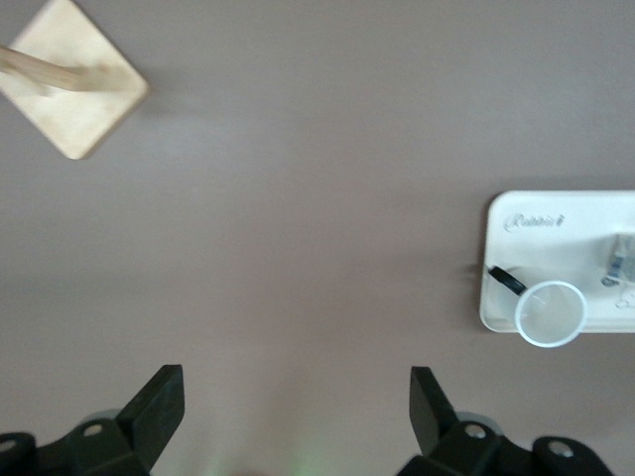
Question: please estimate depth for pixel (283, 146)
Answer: 55.9 cm

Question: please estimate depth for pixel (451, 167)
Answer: 56.2 cm

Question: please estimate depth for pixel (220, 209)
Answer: 57.9 cm

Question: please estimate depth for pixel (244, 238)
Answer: 58.8 cm

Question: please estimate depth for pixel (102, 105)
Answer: 54.2 cm

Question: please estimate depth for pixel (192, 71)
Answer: 53.9 cm

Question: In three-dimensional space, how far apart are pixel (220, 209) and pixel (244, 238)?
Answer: 5.6 cm

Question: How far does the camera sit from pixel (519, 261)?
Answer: 58.7 cm

